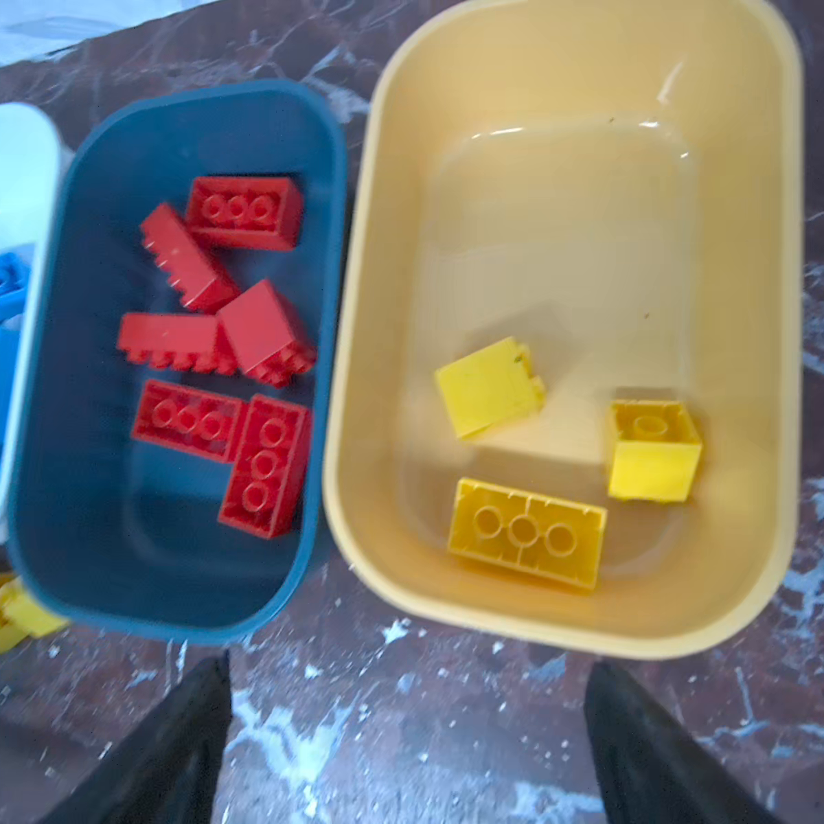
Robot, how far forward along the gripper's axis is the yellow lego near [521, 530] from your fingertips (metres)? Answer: 0.105 m
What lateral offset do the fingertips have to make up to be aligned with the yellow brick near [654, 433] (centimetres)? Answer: right 10.8 cm
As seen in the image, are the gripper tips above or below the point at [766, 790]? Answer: above
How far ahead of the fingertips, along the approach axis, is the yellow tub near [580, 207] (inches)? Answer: 7.9 in
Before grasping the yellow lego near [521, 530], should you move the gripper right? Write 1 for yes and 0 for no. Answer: 1
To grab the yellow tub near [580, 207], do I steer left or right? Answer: right
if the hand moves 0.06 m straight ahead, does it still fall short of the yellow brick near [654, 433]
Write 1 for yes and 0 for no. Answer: 1
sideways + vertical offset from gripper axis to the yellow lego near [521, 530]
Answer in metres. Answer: right 0.053 m, then down 0.050 m
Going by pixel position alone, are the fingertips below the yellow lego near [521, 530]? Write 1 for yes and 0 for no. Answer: 1
